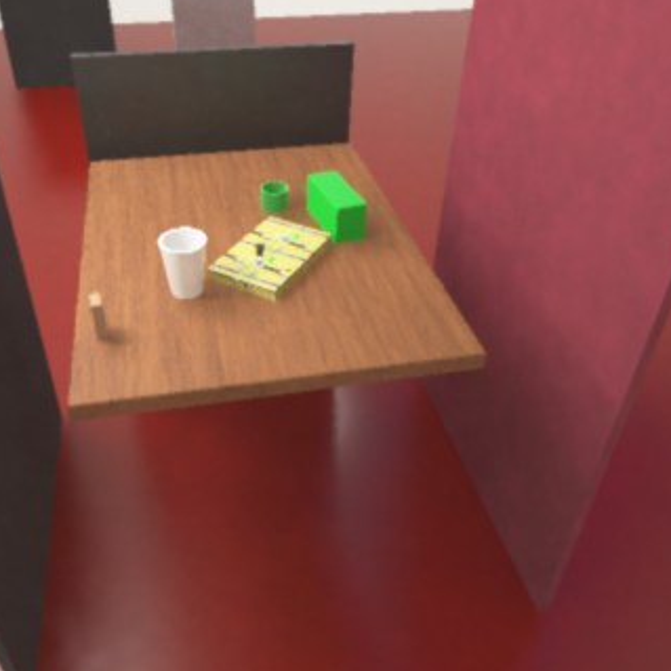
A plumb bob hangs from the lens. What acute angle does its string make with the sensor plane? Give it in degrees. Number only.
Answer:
39
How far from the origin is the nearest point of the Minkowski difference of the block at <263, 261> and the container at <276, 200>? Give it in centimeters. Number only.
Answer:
5
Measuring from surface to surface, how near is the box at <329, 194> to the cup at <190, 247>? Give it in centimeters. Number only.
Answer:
25
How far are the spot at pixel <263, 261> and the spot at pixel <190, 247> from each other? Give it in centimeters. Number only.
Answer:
13
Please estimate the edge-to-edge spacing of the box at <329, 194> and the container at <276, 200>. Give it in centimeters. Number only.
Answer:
4
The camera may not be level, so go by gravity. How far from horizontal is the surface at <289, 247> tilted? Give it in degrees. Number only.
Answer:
0
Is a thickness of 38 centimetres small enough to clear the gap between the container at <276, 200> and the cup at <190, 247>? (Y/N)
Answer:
N
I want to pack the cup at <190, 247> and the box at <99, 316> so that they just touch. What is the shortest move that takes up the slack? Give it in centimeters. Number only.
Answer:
11
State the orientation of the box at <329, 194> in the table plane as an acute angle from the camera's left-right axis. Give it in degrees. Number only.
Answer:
66
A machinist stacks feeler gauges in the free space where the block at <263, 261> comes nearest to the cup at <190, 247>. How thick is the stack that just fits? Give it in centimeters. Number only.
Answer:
2
